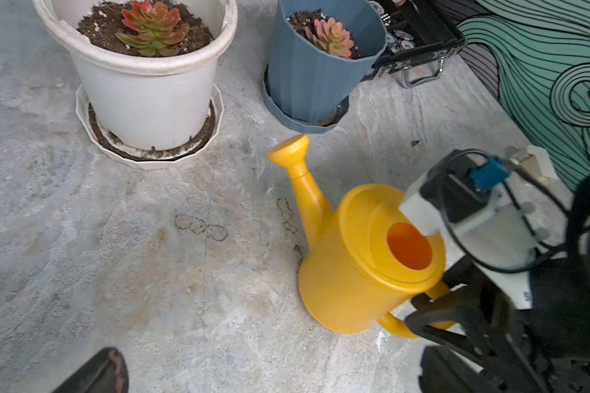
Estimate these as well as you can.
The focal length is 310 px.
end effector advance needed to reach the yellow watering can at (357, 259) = 12.5 cm
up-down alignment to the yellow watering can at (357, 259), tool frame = down by 6.5 cm
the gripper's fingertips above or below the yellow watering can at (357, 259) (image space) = below
